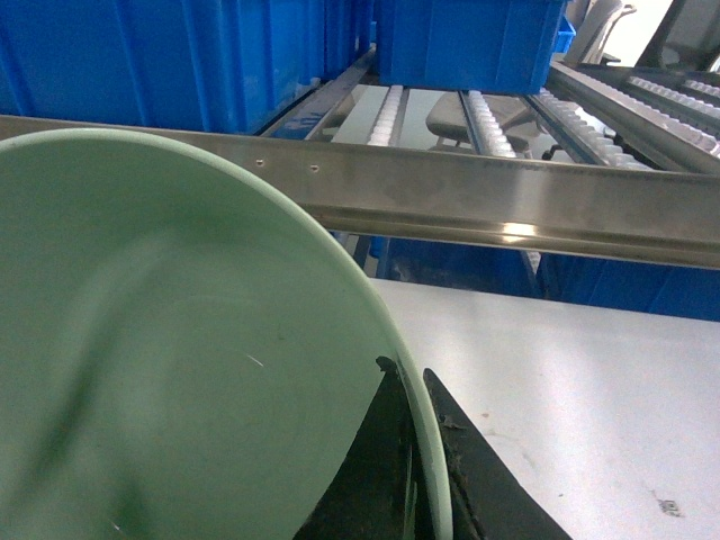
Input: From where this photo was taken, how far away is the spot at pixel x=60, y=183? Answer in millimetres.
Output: 80 mm
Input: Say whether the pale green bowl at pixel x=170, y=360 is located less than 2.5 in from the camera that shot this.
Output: no
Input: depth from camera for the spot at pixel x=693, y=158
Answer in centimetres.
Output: 55.1 cm
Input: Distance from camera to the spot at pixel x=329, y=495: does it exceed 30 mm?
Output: yes
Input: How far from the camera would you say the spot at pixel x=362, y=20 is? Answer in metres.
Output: 0.884 m
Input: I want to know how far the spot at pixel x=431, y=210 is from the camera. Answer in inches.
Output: 19.0 in
